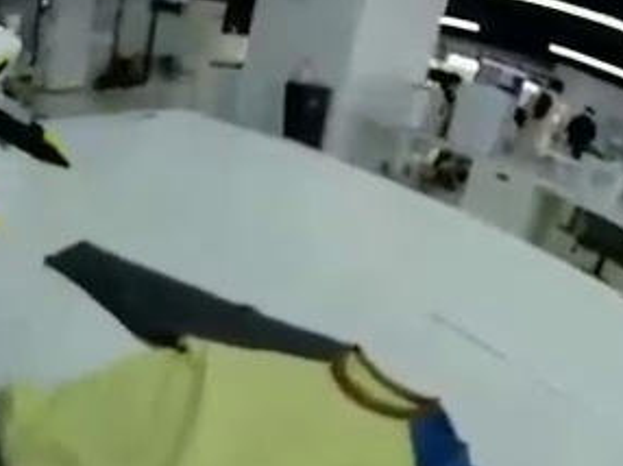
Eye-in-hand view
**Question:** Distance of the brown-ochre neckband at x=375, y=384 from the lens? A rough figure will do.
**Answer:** 49 centimetres

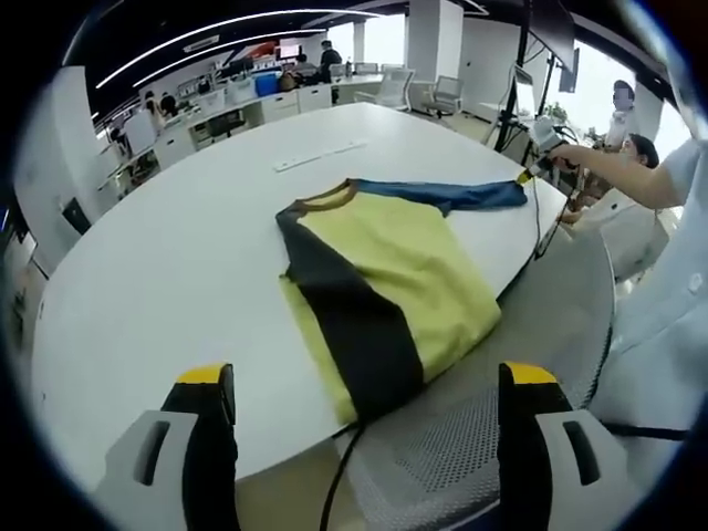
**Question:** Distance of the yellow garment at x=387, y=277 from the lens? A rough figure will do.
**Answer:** 33 centimetres

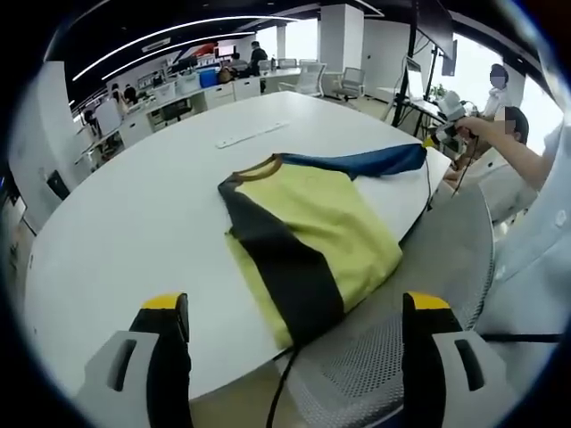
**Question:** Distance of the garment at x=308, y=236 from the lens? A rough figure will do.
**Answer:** 33 centimetres

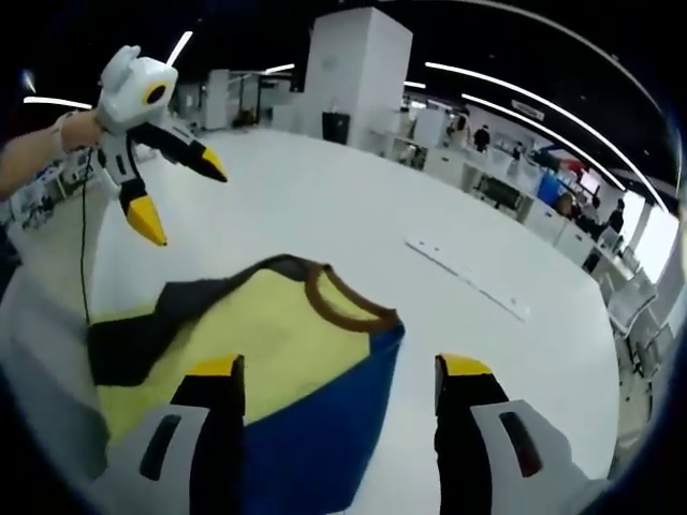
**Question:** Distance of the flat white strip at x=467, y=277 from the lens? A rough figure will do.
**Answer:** 38 centimetres

